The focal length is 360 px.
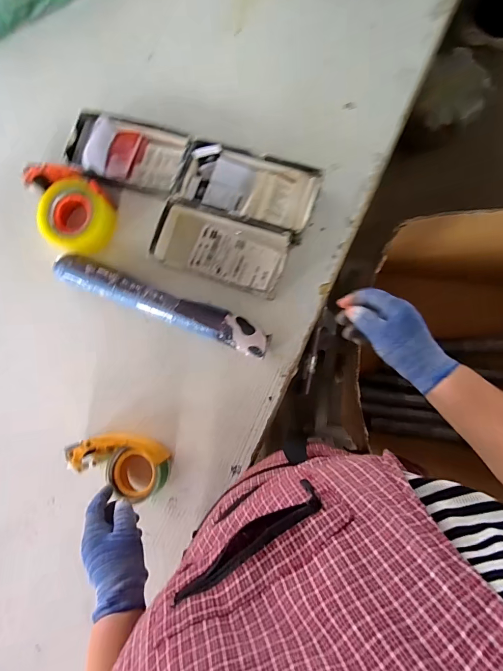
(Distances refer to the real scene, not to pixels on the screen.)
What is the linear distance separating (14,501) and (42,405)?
16.4 cm

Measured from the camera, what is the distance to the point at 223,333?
0.553 metres

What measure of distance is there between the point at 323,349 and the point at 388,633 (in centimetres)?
104.0

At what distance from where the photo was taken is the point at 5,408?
25.53 inches

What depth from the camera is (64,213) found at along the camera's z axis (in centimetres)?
61.0

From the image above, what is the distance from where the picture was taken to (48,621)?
579mm

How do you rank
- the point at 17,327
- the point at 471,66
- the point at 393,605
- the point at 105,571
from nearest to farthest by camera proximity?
the point at 393,605 → the point at 105,571 → the point at 17,327 → the point at 471,66

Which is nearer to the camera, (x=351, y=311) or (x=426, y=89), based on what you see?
(x=351, y=311)

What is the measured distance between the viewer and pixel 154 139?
24.05 inches

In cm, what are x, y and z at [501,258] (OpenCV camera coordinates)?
(88.0, -26.9, 125.8)

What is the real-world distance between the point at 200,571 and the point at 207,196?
0.515 m

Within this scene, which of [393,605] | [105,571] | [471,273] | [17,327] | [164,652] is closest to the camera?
[393,605]

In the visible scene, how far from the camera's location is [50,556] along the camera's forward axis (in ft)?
1.964

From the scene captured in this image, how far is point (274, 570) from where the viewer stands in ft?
0.806

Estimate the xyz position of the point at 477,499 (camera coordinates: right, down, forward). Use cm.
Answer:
(16.5, 12.0, 26.2)

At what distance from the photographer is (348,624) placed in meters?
0.199

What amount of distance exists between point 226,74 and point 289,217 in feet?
1.029

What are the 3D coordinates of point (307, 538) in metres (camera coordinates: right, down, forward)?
(0.039, 0.142, 0.250)

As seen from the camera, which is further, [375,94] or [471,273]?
[471,273]

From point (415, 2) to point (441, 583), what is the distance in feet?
2.546

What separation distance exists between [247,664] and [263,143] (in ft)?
2.220

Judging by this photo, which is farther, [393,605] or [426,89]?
[426,89]

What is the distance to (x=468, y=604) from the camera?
0.593 ft
